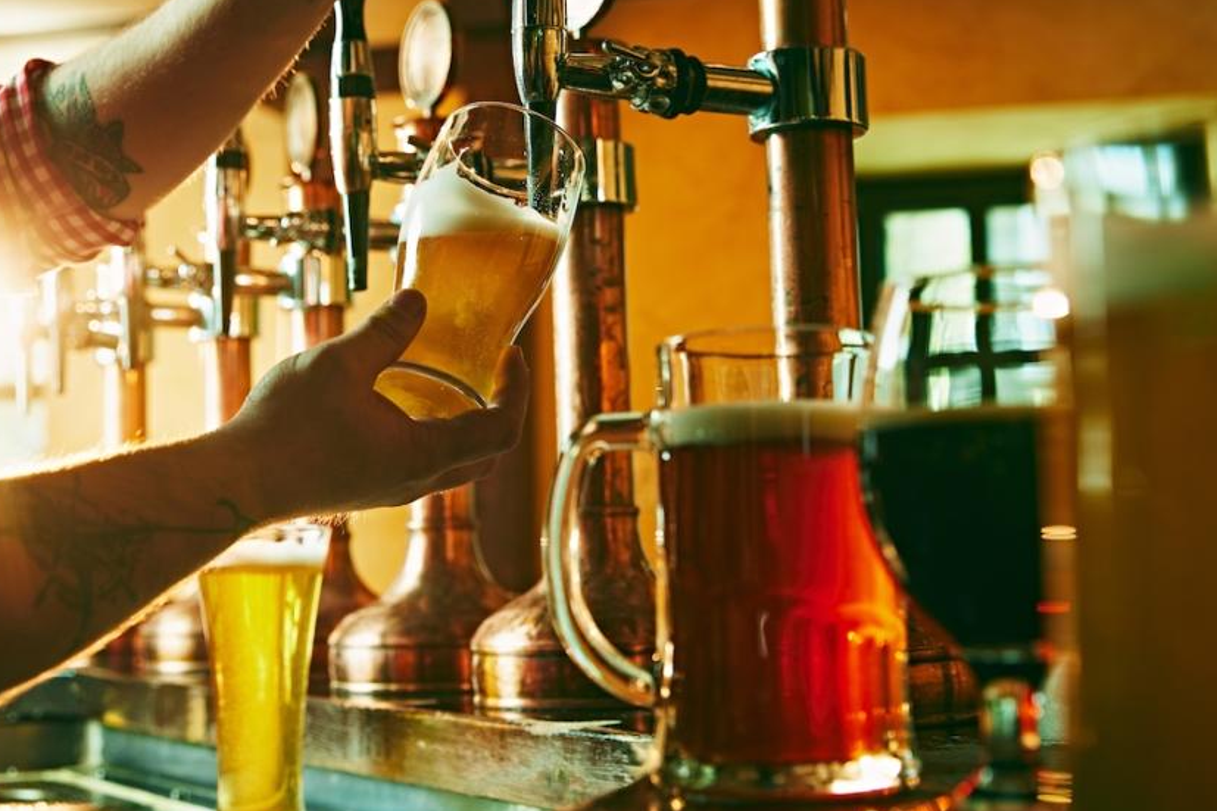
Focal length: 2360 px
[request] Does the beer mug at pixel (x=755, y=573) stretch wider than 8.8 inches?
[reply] no
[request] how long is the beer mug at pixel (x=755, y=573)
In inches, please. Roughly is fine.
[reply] approx. 7 inches
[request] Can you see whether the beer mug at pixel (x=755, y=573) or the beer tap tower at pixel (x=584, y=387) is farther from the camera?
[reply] the beer tap tower
